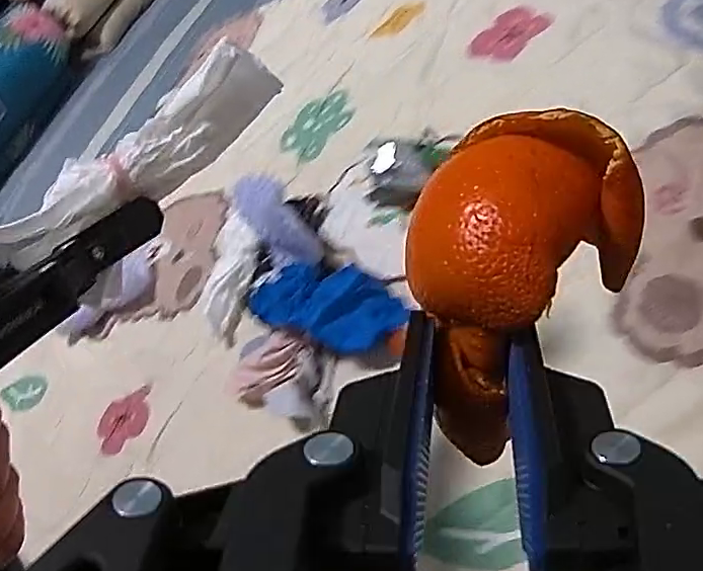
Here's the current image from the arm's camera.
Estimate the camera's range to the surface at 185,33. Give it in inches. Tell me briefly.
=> The depth of the surface at 185,33 is 53.4 inches.
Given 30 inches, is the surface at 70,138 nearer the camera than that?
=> no
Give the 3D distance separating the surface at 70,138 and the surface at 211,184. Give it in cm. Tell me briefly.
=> The surface at 70,138 and the surface at 211,184 are 87.0 centimetres apart.
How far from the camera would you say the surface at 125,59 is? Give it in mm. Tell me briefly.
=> The surface at 125,59 has a depth from the camera of 1549 millimetres.
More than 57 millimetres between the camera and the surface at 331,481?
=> yes
